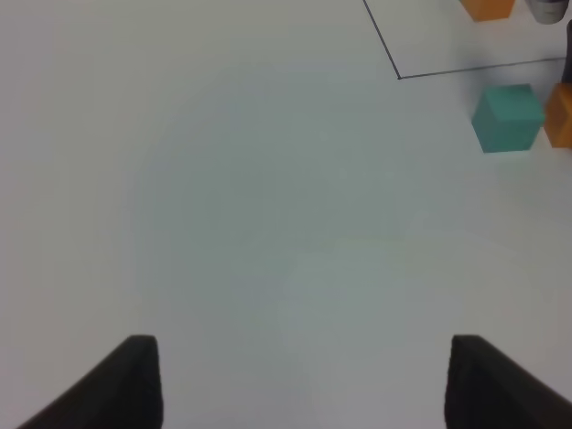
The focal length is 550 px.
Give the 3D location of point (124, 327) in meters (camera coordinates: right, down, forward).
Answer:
(-0.108, 0.075, 0.372)

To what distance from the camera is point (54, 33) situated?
574mm

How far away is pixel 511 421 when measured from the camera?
92 millimetres

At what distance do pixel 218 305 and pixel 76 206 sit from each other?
0.478 ft

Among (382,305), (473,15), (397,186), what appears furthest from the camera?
(473,15)

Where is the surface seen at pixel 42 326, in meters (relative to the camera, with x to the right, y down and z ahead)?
(-0.161, 0.074, 0.372)

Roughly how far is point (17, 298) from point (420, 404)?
27.6 centimetres

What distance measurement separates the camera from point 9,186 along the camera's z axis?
449mm

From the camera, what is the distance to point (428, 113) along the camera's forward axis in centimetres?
50.9

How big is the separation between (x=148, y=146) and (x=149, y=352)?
386 mm

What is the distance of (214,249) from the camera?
0.413 m

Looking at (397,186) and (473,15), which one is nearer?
(397,186)

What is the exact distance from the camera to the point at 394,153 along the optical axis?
0.478 m

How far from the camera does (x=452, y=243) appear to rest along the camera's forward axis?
16.52 inches

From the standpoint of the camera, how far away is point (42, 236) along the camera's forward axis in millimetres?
419

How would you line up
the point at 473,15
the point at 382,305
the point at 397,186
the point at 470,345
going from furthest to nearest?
the point at 473,15
the point at 397,186
the point at 382,305
the point at 470,345

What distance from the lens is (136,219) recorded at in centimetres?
43.0

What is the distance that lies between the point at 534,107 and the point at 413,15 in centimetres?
19.9

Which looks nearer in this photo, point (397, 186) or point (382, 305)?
point (382, 305)

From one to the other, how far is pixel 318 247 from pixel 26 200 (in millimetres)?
231

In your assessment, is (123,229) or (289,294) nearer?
(289,294)

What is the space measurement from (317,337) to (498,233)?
0.167 metres

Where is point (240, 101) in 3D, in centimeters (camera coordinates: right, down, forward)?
(-4.2, -10.4, 51.5)
